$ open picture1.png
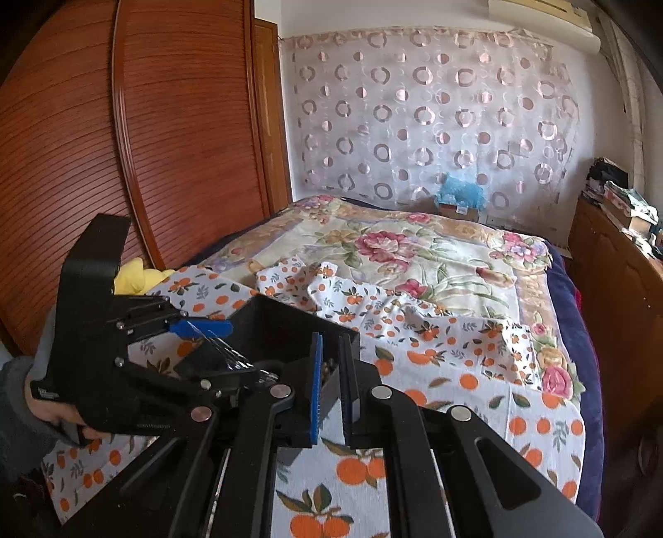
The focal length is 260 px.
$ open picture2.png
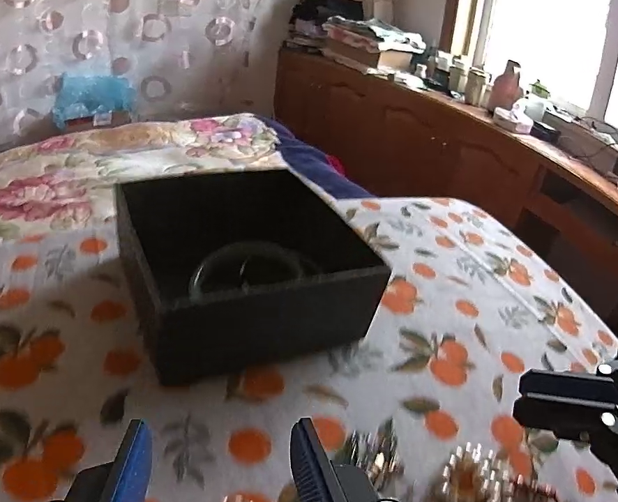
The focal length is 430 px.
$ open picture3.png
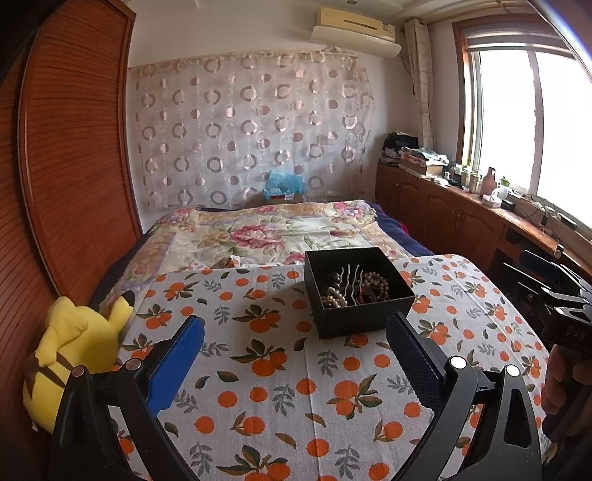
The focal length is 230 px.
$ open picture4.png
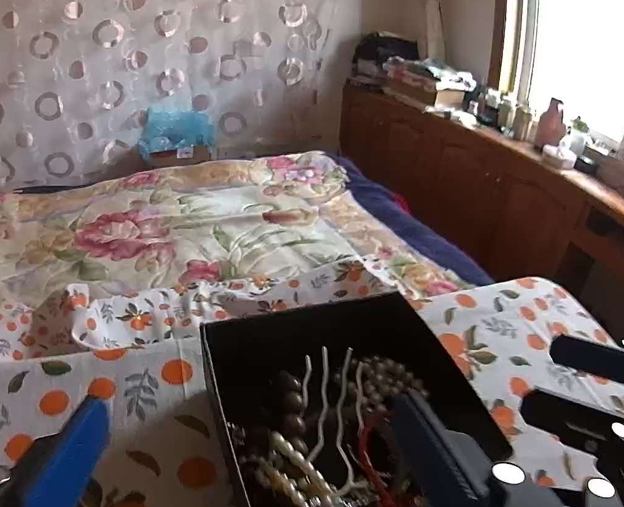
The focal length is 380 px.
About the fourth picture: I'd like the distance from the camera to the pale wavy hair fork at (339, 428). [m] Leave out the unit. 0.189
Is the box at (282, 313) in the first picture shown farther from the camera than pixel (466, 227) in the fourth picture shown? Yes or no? no
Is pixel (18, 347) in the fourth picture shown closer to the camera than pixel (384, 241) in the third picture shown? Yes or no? yes
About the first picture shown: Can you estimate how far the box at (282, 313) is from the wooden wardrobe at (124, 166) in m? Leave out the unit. 0.861
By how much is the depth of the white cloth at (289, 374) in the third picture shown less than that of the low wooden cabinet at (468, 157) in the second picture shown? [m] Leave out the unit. 1.191
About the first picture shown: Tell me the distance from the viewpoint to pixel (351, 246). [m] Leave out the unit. 1.058
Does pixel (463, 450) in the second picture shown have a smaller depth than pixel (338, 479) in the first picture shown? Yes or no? no
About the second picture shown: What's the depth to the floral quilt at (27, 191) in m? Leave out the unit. 0.915
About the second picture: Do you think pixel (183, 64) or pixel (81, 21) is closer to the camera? pixel (81, 21)
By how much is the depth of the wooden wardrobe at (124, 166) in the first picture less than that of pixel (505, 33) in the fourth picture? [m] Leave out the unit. 0.882
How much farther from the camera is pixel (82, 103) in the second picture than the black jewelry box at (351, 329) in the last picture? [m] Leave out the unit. 1.469
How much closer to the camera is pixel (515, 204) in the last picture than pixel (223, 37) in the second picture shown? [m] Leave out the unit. 0.667
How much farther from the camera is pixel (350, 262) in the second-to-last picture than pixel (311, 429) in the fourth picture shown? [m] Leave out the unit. 0.175
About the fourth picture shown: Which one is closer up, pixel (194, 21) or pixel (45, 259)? pixel (45, 259)
